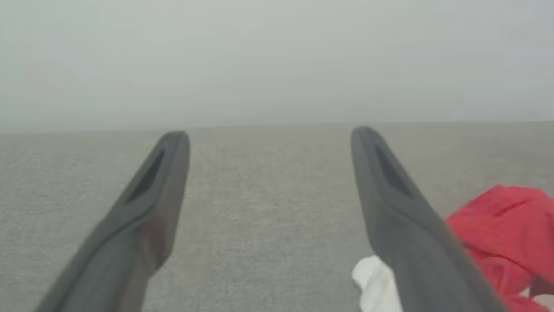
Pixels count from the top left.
From the camera's point of view, which is nearer: the spot at pixel (553, 240) or the spot at pixel (163, 207)?
The spot at pixel (163, 207), by the look of it.
Pick the nearer of the spot at pixel (95, 75) and the spot at pixel (80, 170).
I'd say the spot at pixel (80, 170).
What is the distance between the spot at pixel (80, 170) and the spot at pixel (156, 104), measured point to point?
25.8 centimetres or so.
What's the as-the-crow-flies distance from the spot at pixel (295, 12) to the spot at pixel (163, 207)?
The distance is about 53.7 centimetres.
